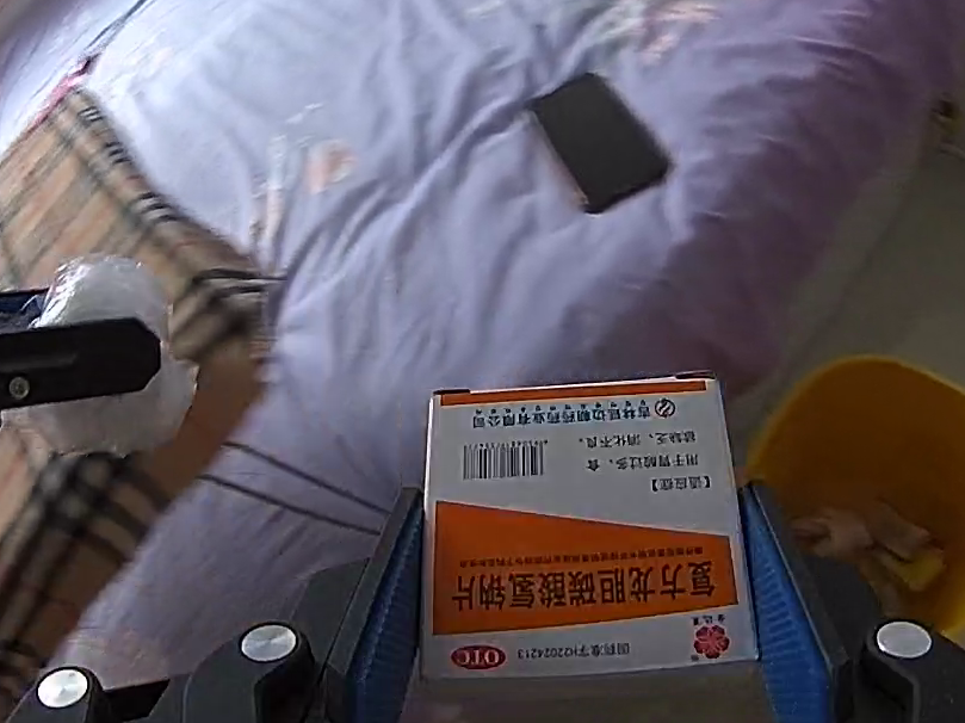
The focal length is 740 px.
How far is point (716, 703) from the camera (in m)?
0.766
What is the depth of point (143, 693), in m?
0.069
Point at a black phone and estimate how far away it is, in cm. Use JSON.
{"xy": [599, 141], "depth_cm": 58.6}
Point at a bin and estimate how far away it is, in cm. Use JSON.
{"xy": [891, 473], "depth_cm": 66.2}
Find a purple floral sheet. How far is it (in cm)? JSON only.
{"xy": [593, 7], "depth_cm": 69.6}
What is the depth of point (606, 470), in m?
0.114
